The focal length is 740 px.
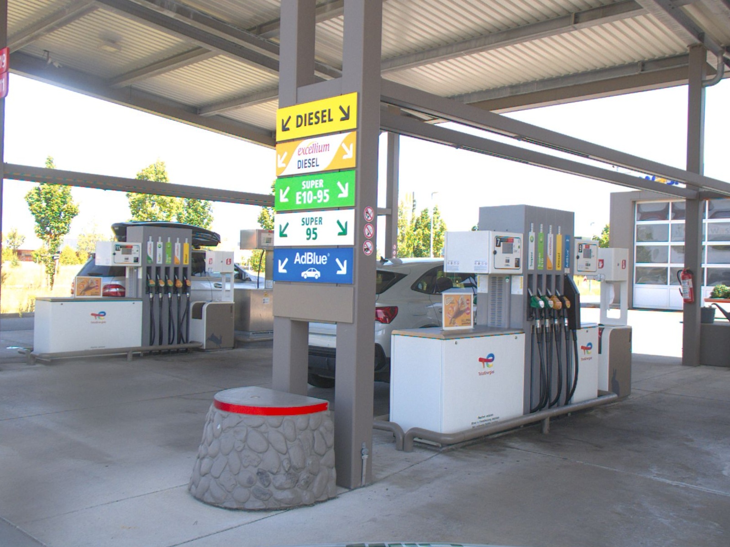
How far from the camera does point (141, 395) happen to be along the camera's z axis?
27.7 feet

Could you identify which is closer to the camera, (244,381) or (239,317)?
(244,381)

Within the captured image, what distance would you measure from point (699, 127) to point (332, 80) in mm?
8184

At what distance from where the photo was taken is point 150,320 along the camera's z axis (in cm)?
1174

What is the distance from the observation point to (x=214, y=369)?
34.1 ft

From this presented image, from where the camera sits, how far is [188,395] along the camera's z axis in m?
8.46

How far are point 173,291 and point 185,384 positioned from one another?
308 centimetres

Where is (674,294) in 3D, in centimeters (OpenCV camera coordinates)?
(1021, 66, 2435)

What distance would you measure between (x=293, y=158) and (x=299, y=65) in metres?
0.65

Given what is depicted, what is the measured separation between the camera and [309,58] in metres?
5.51

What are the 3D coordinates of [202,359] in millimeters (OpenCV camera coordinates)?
(-2553, 1280, 11572)

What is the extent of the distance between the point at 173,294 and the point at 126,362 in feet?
4.50

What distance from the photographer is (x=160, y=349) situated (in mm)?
11709

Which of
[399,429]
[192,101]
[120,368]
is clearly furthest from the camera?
[192,101]

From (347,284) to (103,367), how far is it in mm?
6621

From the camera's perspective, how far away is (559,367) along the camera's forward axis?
7.13 m

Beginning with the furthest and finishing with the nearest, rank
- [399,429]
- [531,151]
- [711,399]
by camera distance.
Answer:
[711,399] > [531,151] > [399,429]

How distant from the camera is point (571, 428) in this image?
22.8ft

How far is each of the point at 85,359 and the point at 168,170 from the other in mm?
18369

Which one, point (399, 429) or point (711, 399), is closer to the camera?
point (399, 429)

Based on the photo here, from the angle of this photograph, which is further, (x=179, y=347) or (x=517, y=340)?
(x=179, y=347)

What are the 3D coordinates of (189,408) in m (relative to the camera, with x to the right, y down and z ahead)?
(-1.82, 1.34, 7.65)

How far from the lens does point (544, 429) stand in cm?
680
